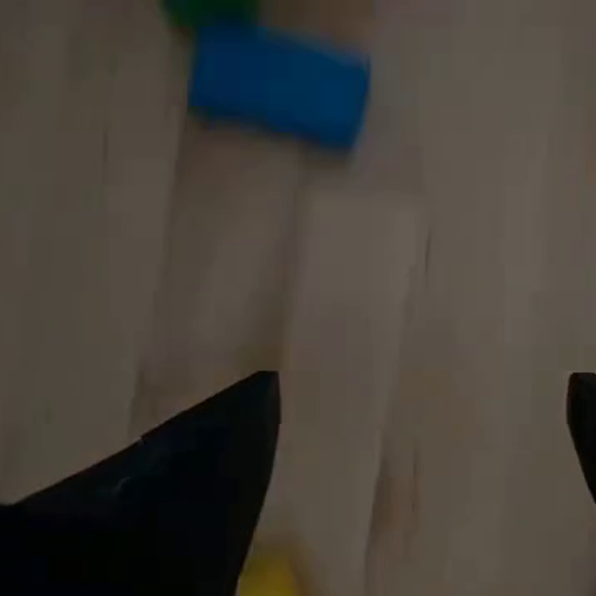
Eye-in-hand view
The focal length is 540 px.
- From the wrist cam's point of view, where is the blue block at pixel <275, 81> relative to the gripper's aim, horizontally and vertically? Roughly is fine.
- left by 5 cm and up by 6 cm
- Suppose you drive the end effector forward by 20 cm. Would you still come up short of the blue block at pixel <275, 81>? (Y/N)
- N
